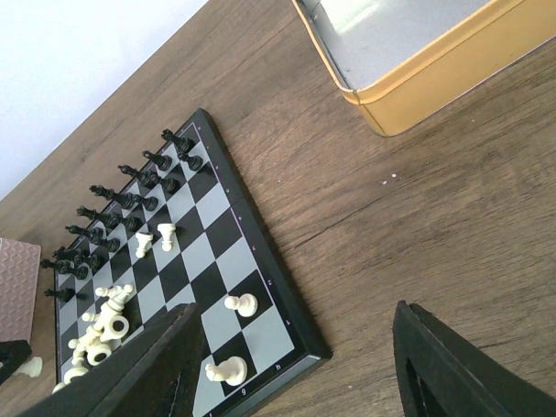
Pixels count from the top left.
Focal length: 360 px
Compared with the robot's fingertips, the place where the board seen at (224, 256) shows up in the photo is higher.
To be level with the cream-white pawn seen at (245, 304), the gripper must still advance 122 mm.
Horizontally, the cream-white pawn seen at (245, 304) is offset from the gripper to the left.
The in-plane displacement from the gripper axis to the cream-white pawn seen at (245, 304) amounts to 36 mm left and 102 mm down.
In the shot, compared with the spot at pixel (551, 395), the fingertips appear higher.
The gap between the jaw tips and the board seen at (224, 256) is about 201 mm.
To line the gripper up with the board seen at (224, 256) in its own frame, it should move 57 mm left and 94 mm down.
